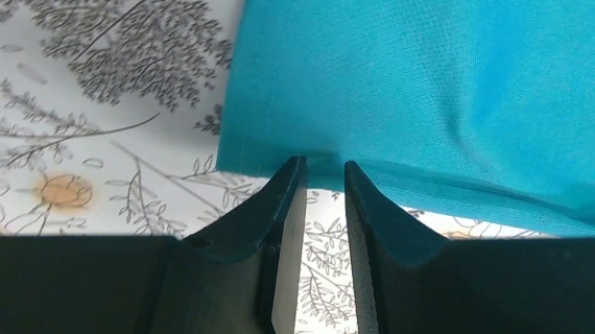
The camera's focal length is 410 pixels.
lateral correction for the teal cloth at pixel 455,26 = 4.5 cm right.
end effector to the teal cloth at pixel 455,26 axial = 3.0 cm.
